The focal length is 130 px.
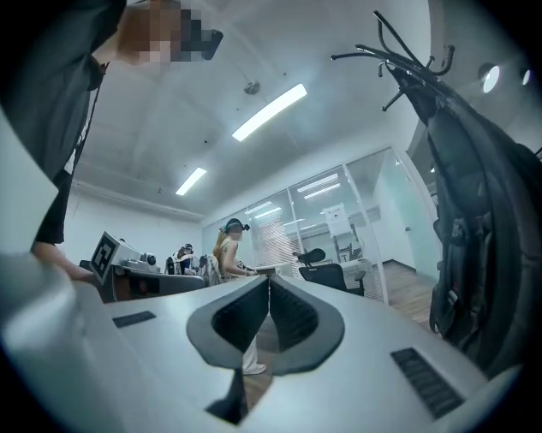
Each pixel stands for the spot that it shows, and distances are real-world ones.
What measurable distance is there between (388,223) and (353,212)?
0.86m

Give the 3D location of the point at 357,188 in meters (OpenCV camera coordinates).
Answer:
(1.458, -0.464, 1.921)

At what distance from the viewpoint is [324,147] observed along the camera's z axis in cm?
217.4

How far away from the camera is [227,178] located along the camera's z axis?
3.35 meters

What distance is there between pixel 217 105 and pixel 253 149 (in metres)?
1.14

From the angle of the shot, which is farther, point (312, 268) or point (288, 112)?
point (288, 112)

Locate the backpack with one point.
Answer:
(476, 229)

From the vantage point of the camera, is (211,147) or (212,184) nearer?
(211,147)

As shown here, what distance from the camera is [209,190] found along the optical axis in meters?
3.71

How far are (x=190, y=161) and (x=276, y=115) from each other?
2416 millimetres

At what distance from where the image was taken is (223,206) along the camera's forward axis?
361.1 cm

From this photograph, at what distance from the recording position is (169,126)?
1939 mm

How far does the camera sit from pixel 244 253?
2.82 meters

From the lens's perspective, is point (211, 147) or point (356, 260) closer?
point (356, 260)

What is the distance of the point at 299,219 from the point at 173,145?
3289mm

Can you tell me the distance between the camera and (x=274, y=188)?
2.68 metres

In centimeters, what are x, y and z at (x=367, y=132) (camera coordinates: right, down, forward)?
(170.1, -147.1, 170.6)

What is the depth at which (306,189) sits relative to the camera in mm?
2345
